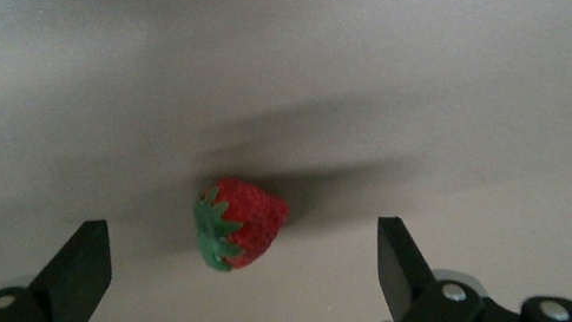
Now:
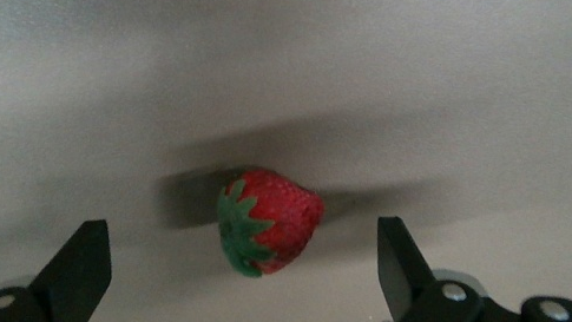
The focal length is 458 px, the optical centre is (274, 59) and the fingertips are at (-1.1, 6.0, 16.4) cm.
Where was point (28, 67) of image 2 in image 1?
[28, 58]
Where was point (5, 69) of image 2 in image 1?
[6, 58]
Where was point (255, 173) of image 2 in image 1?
[227, 181]
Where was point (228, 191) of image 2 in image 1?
[203, 196]
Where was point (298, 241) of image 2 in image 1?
[264, 239]
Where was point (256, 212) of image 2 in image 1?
[228, 215]
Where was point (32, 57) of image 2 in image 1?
[33, 44]
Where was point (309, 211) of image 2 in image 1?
[274, 214]
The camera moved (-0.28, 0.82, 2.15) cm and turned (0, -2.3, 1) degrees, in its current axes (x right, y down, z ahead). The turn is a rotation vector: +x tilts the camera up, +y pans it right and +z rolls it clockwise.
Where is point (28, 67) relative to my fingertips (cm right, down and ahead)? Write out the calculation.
Match in image 1: (28, 58)
Lens distortion: small
Without the rotation = (28, 58) rotated by (0, 2.3, -1) degrees = (51, 62)
Shift in x = 51 - 28 = 23 px
Pixels from centre = 51 - 274 = -223 px
Depth = (focal length × move right - pixels from centre × move ahead) / shift = (458 × (-0.28) - (-223) × 2.15) / 23 = (-128.24 - (-479.45)) / 23 = 351.21 / 23 = 15.3 cm
Right of the camera = (x - centre x) × depth / focal length = (28 - 274) × 15.3 / 458 = -8.2 cm
Down from the camera = (y - centre y) × depth / focal length = (67 - 59) × 15.3 / 458 = 0.3 cm
Offset = (right, down, depth) - fingertips = (-8.2, 0.3, 15.3) - (-1.1, 6.0, 16.4) = (-7.1, -5.7, -1.1) cm
Would the fingertips close on that exact spot? no
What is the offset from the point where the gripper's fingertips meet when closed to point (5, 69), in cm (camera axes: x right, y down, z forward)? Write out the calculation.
Match in image 1: (6, 58)
Lens distortion: small
Without the rotation = (6, 58) rotated by (0, 2.3, -1) degrees = (30, 62)
Shift in x = 30 - 5 = 25 px
Pixels from centre = 30 - 274 = -244 px
Depth = (focal length × move right - pixels from centre × move ahead) / shift = (458 × (-0.28) - (-244) × 2.15) / 25 = (-128.24 - (-524.6)) / 25 = 396.36 / 25 = 15.9 cm
Right of the camera = (x - centre x) × depth / focal length = (5 - 274) × 15.9 / 458 = -9.3 cm
Down from the camera = (y - centre y) × depth / focal length = (69 - 59) × 15.9 / 458 = 0.3 cm
Offset = (right, down, depth) - fingertips = (-9.3, 0.3, 15.9) - (-1.1, 6.0, 16.4) = (-8.2, -5.7, -0.5) cm
Would the fingertips close on that exact spot? no
